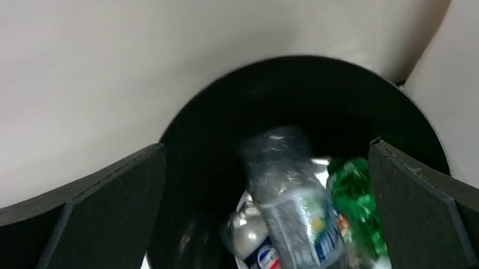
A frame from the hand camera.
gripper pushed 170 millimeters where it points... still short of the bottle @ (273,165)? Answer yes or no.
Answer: No.
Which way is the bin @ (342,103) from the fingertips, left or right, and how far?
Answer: Right: 64 millimeters.
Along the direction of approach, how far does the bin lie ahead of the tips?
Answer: Roughly 122 millimeters.
